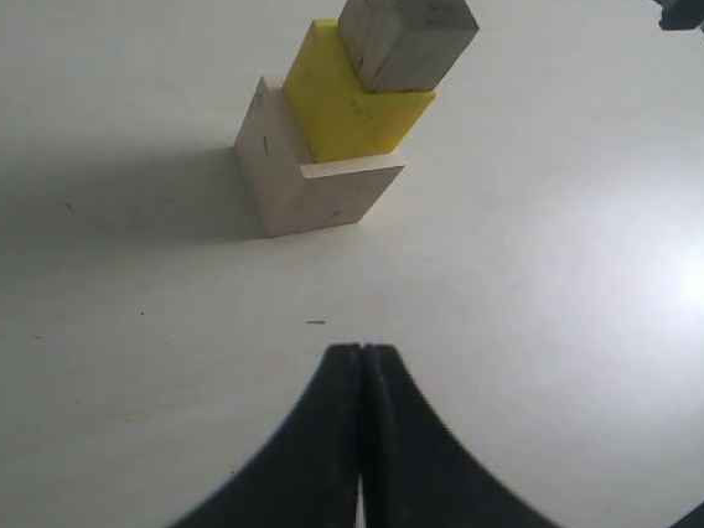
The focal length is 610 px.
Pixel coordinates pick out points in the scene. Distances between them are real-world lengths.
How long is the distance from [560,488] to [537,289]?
156 millimetres

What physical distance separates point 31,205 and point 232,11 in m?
0.25

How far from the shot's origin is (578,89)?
26.62 inches

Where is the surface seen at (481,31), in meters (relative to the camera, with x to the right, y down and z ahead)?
(0.141, -0.254, 0.654)

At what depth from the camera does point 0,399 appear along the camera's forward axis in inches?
12.84

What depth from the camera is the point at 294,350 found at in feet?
1.32

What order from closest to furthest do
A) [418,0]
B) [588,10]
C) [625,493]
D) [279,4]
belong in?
[418,0]
[625,493]
[279,4]
[588,10]

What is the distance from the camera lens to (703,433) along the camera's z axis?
0.51 meters

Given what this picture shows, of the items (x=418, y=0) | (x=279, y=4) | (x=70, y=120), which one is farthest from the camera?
(x=279, y=4)

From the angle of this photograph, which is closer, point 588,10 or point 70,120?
point 70,120

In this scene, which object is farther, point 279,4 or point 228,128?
point 279,4

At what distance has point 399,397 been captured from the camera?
95 mm

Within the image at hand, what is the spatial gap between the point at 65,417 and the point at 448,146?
37.3 cm

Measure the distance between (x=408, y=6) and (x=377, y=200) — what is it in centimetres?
16.7

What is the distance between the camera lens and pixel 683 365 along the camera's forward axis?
0.54 metres

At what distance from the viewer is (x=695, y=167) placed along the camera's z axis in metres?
0.70

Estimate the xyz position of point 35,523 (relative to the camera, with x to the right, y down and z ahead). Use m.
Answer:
(-0.154, 0.126, 0.309)

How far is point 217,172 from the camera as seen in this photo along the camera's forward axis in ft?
1.44

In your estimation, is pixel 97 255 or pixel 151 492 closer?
pixel 151 492

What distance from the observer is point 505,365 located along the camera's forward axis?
46.4 cm

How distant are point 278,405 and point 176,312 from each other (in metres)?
0.09

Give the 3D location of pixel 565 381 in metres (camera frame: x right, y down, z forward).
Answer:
(0.166, 0.090, 0.480)

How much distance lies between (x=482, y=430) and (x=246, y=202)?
231 millimetres
